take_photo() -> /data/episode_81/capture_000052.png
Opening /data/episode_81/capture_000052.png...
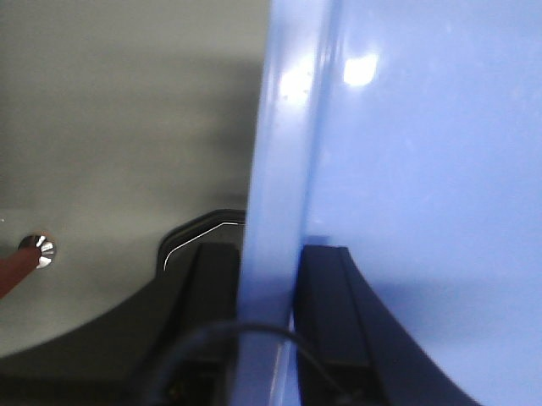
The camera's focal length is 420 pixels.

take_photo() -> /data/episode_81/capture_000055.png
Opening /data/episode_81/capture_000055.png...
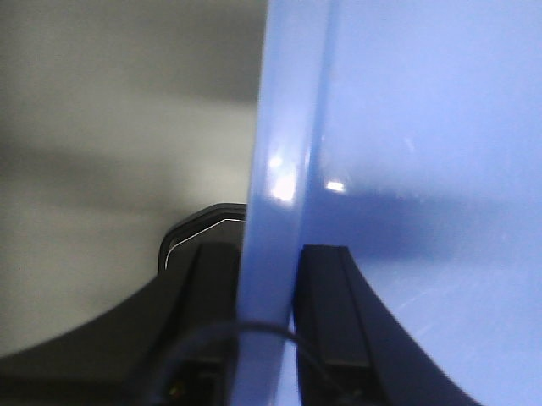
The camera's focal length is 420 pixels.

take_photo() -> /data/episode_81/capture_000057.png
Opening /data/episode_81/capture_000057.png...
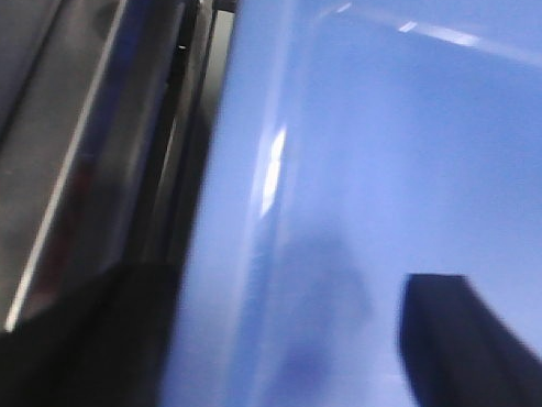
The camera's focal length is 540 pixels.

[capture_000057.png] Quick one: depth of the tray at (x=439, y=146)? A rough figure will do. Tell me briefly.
Depth: 9 inches.
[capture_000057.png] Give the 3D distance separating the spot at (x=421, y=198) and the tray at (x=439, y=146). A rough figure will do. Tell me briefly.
Just about 1 inch.
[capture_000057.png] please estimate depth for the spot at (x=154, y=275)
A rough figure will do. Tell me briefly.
Its depth is about 4 inches.
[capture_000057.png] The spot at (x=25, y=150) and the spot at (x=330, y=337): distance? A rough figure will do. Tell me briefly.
~5 inches
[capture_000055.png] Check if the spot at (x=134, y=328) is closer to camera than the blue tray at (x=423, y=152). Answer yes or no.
Yes
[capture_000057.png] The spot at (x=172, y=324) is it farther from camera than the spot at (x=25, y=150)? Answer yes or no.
No
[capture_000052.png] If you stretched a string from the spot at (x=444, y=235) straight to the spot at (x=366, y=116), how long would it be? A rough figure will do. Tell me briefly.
It's about 2 inches.
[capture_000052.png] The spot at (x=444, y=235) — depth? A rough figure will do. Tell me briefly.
5 inches.
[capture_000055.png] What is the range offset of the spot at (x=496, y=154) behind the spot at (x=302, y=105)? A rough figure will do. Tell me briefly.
About 2 inches.
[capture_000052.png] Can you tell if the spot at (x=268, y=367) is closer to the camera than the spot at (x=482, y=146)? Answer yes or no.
Yes
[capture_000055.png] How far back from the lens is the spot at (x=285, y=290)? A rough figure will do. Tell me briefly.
Looks like 4 inches.
